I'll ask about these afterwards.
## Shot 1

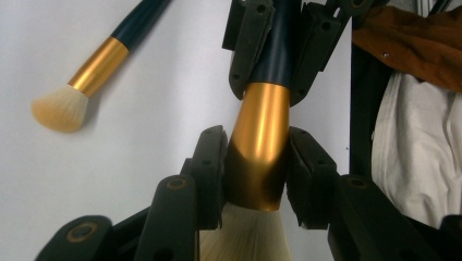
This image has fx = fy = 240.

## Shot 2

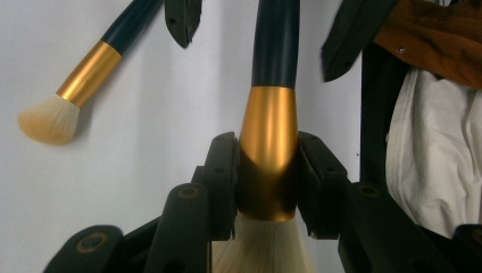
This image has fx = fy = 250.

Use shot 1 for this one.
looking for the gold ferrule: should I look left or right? left
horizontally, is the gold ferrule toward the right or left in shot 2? left
